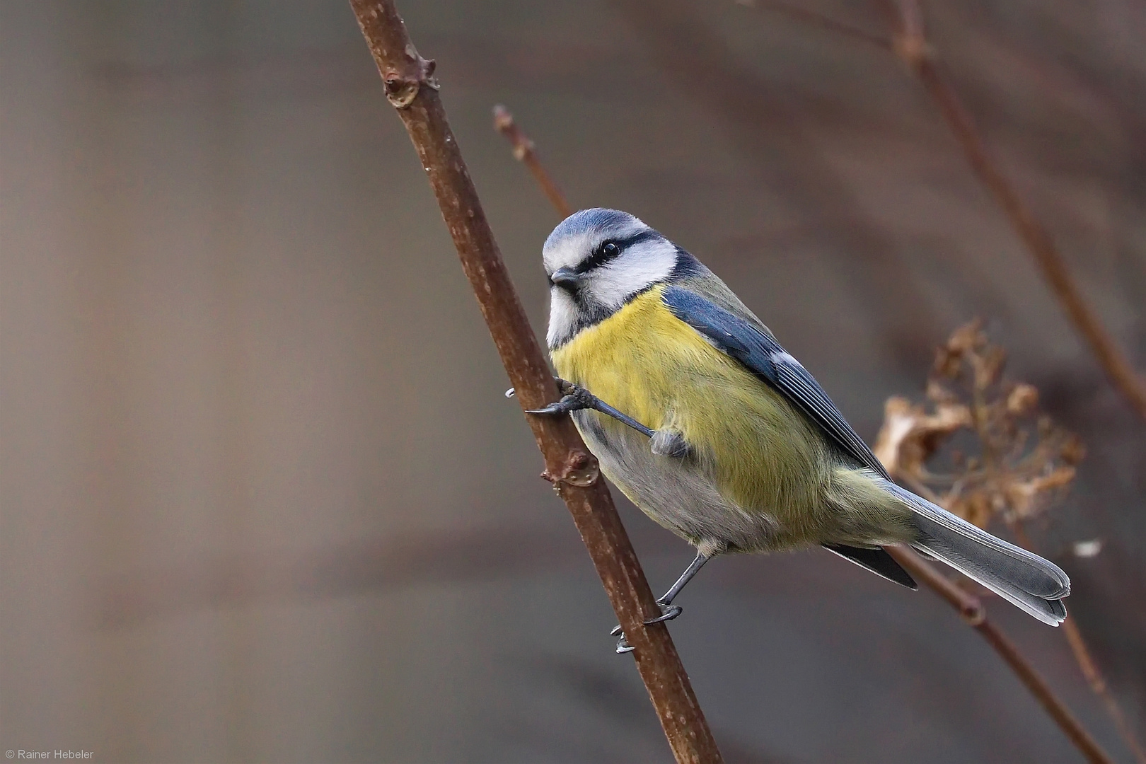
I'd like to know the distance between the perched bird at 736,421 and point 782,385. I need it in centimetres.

1.3 cm.

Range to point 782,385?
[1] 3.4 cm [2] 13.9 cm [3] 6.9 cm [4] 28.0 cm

[4]

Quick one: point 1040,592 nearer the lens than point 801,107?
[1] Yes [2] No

[1]

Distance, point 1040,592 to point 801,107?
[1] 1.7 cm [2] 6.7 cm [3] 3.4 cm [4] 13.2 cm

[4]

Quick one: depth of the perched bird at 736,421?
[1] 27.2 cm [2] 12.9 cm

[1]

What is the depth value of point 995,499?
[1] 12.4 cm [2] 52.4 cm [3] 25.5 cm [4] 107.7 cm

[3]

